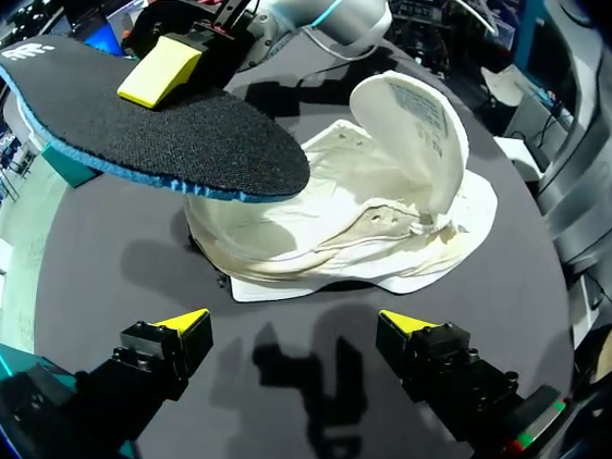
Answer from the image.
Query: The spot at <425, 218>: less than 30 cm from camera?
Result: Yes
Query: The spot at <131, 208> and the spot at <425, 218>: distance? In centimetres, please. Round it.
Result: 37
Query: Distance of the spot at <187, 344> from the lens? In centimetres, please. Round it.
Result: 7
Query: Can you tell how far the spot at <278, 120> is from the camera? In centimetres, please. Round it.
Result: 33
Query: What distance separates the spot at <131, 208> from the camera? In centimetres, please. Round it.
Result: 28
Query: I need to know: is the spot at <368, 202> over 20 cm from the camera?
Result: No
